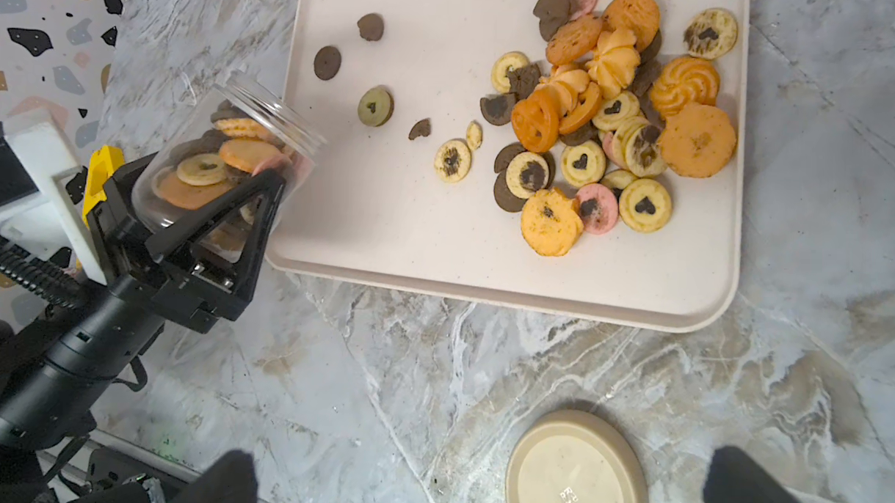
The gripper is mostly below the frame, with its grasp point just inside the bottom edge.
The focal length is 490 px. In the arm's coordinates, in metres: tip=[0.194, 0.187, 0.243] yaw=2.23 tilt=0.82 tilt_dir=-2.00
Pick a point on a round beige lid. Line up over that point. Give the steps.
Round beige lid: pixel (578, 494)
Going straight down, the gripper lands at: (657, 372)
Offset right in the image ≈ -0.045 m
Offset up in the image ≈ -0.063 m
Image right, in the arm's axes = (cos(yaw), sin(yaw)) = (cos(2.23), sin(2.23)) = (-0.612, 0.790)
Image up, in the arm's axes = (-sin(yaw), cos(yaw)) = (-0.790, -0.612)
Move = offset right * image right + offset up * image up = -0.045 * (-0.612, 0.790) + (-0.063) * (-0.790, -0.612) = (0.077, 0.003) m
New position = tip + move = (0.194, 0.187) + (0.077, 0.003) = (0.271, 0.190) m
Distance to move = sqrt(0.077^2 + 0.003^2) = 0.077 m
Lined up to begin with (within 0.02 m)? 0.077 >= 0.02, so no
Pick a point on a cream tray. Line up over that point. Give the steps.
Cream tray: pixel (437, 244)
Going straight down, the gripper lands at: (657, 372)
Offset right in the image ≈ -0.151 m
Offset up in the image ≈ 0.079 m
Image right, in the arm's axes = (cos(yaw), sin(yaw)) = (cos(2.23), sin(2.23)) = (-0.612, 0.790)
Image up, in the arm's axes = (-sin(yaw), cos(yaw)) = (-0.790, -0.612)
Move = offset right * image right + offset up * image up = -0.151 * (-0.612, 0.790) + 0.079 * (-0.790, -0.612) = (0.030, -0.168) m
New position = tip + move = (0.194, 0.187) + (0.030, -0.168) = (0.224, 0.019) m
Distance to move = sqrt(0.030^2 + (-0.168)^2) = 0.171 m
Lined up to begin with (within 0.02 m)? 0.171 >= 0.02, so no
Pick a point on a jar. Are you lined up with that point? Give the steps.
Jar: pixel (224, 152)
Going straight down, the gripper lands at: (657, 372)
Offset right in the image ≈ -0.232 m
Offset up in the image ≈ 0.122 m
Image right, in the arm's axes = (cos(yaw), sin(yaw)) = (cos(2.23), sin(2.23)) = (-0.612, 0.790)
Image up, in the arm's axes = (-sin(yaw), cos(yaw)) = (-0.790, -0.612)
Move = offset right * image right + offset up * image up = -0.232 * (-0.612, 0.790) + 0.122 * (-0.790, -0.612) = (0.046, -0.258) m
New position = tip + move = (0.194, 0.187) + (0.046, -0.258) = (0.240, -0.071) m
Distance to move = sqrt(0.046^2 + (-0.258)^2) = 0.262 m
Lined up (within 0.02 m)? 0.262 >= 0.02, so no
